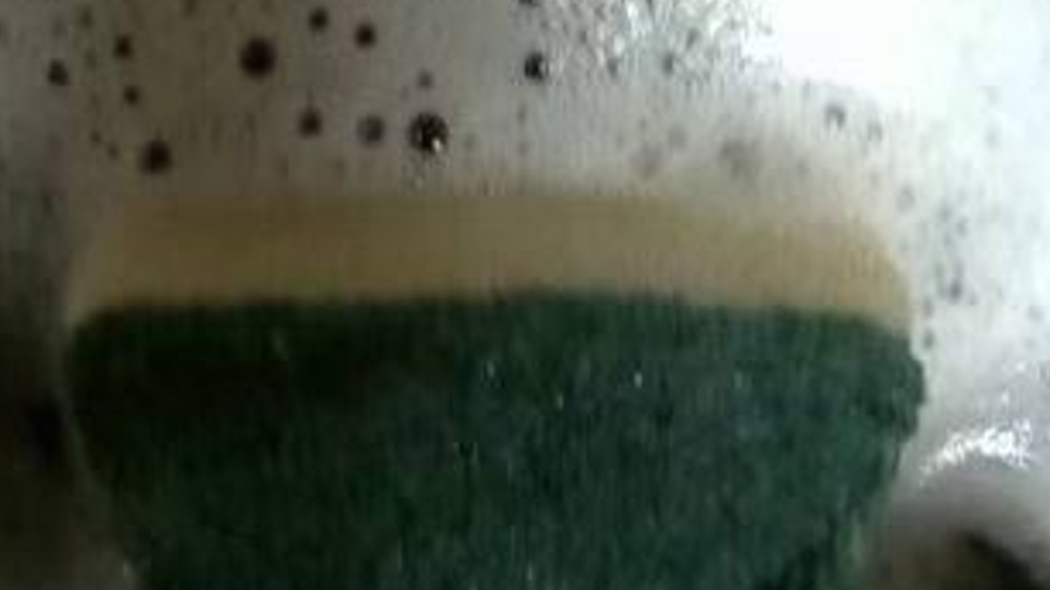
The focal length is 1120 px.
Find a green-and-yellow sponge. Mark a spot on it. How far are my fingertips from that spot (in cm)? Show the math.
Where the fingertips would meet: pixel (444, 552), depth ≈ 9.5 cm
Green-and-yellow sponge: pixel (488, 447), depth ≈ 7.6 cm
Ahead = object depth - fingertip depth = 7.6 - 9.5 = -1.9 cm
Right of the fingertips ≈ 0.3 cm
Down from the fingertips ≈ -1.4 cm
Distance = √(ahead² + right² + down²) = √((-1.9)² + 0.3² + (-1.4)²) = 2.4 cm
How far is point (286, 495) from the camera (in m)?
0.076
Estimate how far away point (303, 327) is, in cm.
7.5
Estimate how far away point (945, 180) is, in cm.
8.5
